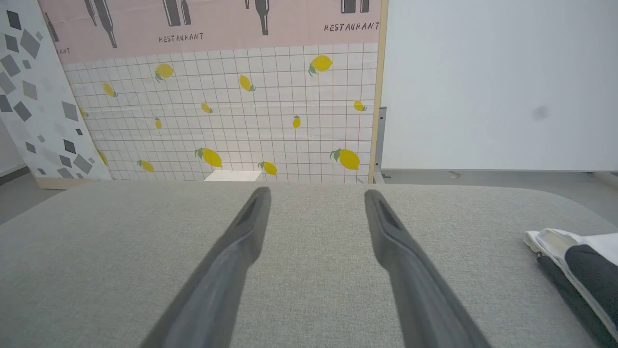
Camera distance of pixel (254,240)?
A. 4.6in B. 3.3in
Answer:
B
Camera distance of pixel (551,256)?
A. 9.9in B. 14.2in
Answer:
A
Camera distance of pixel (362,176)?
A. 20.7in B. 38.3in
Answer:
B
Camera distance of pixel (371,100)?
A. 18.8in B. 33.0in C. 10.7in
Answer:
B
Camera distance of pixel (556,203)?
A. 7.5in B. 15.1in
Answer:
B
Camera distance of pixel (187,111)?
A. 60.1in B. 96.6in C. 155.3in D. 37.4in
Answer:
D
